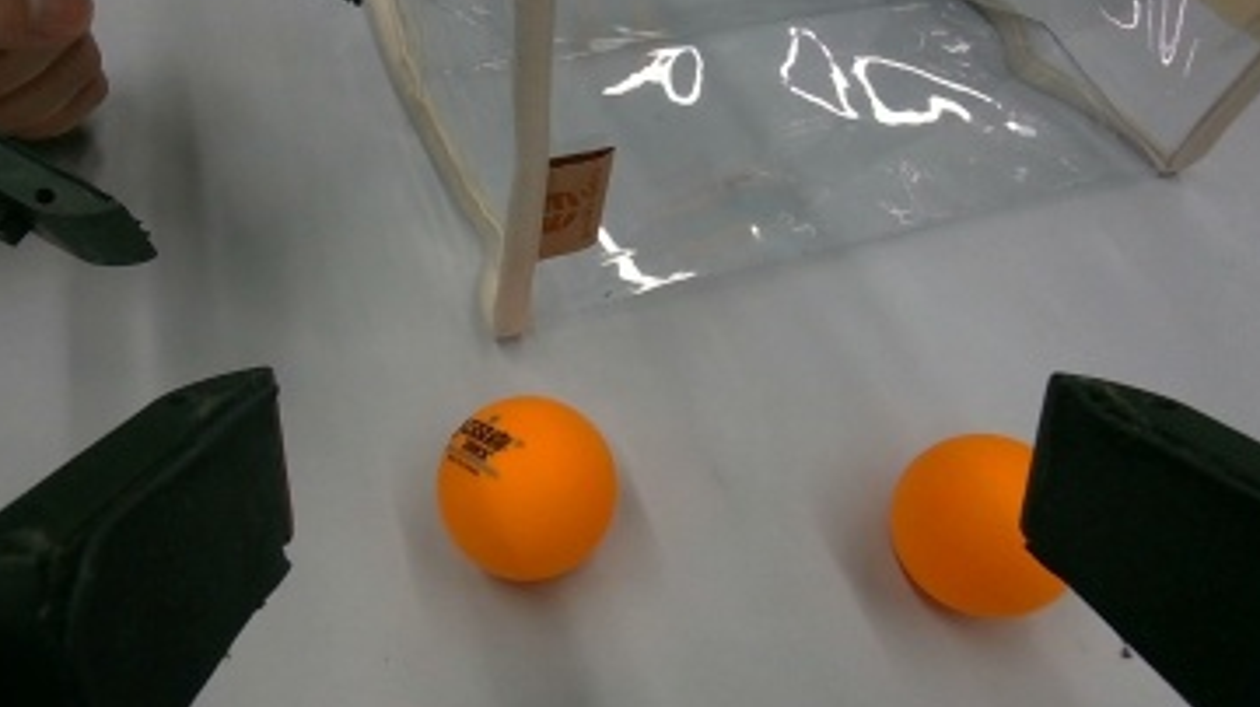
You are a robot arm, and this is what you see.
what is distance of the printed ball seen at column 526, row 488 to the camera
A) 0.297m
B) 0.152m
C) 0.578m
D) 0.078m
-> B)
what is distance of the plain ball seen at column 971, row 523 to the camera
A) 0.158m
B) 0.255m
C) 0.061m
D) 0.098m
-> A)
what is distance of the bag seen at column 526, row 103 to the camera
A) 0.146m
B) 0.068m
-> A)
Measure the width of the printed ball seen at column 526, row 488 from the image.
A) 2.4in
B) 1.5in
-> B)
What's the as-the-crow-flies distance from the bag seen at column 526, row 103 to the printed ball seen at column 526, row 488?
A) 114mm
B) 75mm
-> B)
